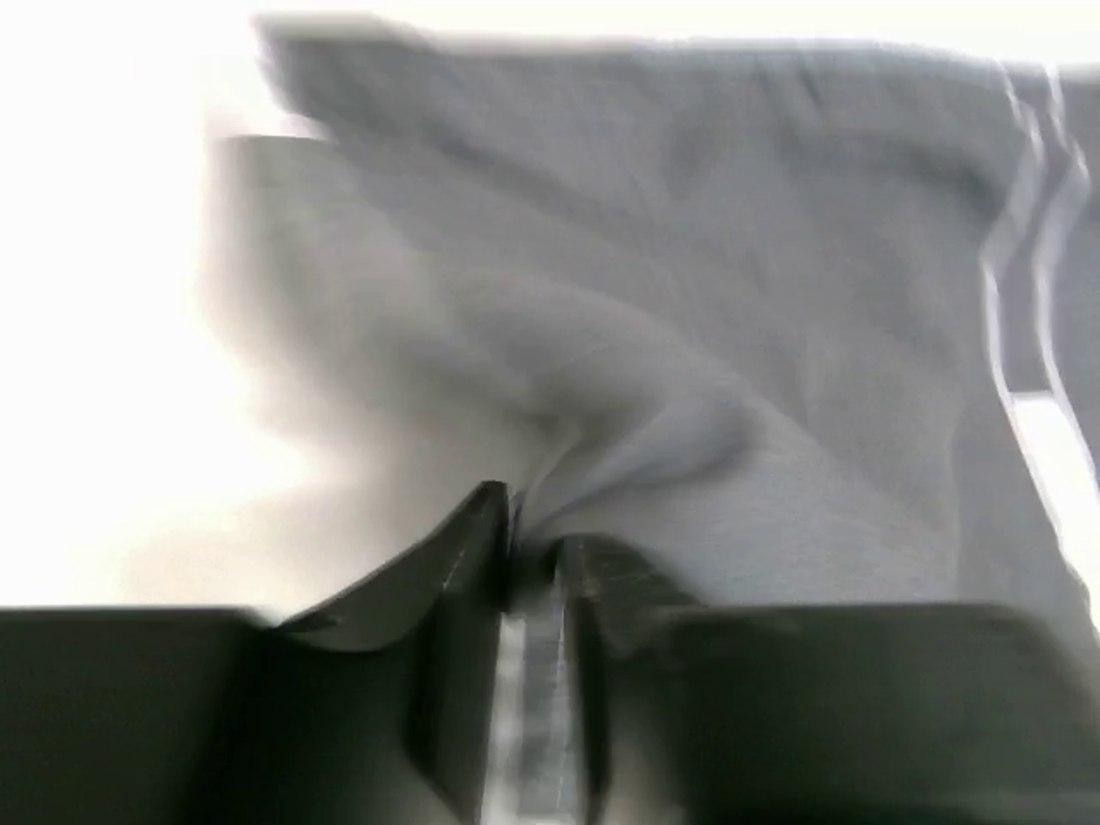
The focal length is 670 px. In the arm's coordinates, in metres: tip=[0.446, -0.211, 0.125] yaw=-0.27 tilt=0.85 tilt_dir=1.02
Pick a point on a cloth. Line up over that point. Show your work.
Cloth: at (746, 274)
Spot straight below the gripper: (458, 447)
Offset right in the image ~ 0.116 m
Offset up in the image ~ 0.064 m
Image right, in the arm's axes = (cos(yaw), sin(yaw)) = (cos(-0.27), sin(-0.27)) = (0.964, -0.267)
Image up, in the arm's axes = (-sin(yaw), cos(yaw)) = (0.267, 0.964)
Move = offset right * image right + offset up * image up = 0.116 * (0.964, -0.267) + 0.064 * (0.267, 0.964) = (0.129, 0.031) m
New position = tip + move = (0.446, -0.211) + (0.129, 0.031) = (0.575, -0.180) m
Length of the move = sqrt(0.129**2 + 0.031**2) = 0.133 m
Lined up before the move (within 0.02 m)? 0.133 >= 0.02, so no
